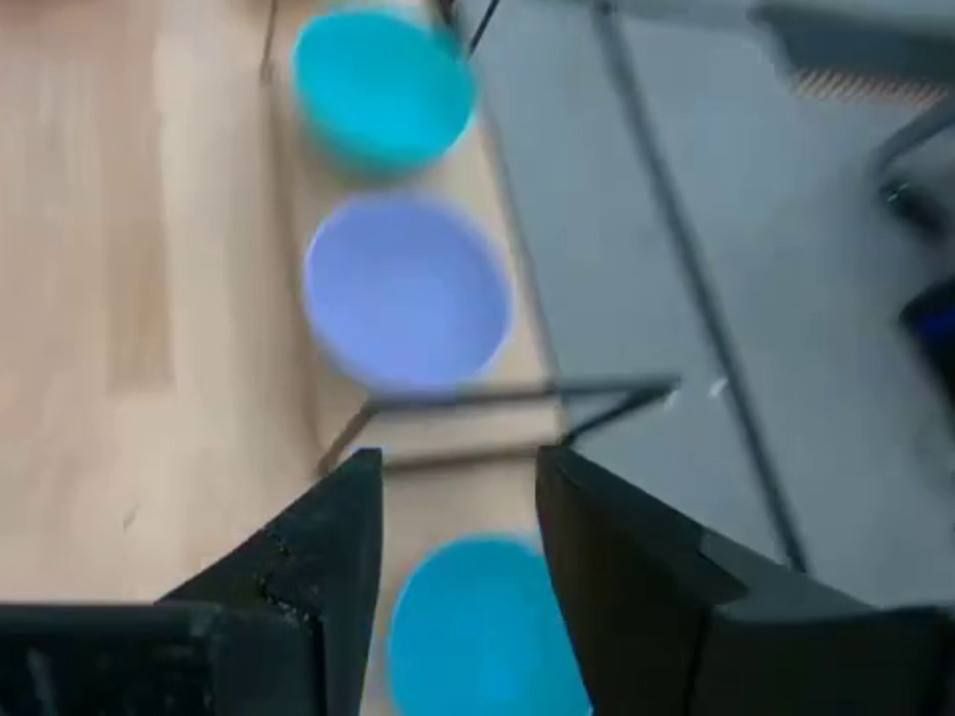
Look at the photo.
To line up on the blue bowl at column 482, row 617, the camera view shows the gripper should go down.
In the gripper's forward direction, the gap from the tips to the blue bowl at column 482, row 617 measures 26.4 cm.
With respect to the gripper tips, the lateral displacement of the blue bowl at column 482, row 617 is 5.0 cm to the right.
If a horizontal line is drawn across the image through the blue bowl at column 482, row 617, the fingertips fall above it.
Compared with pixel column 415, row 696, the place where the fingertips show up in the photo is higher.
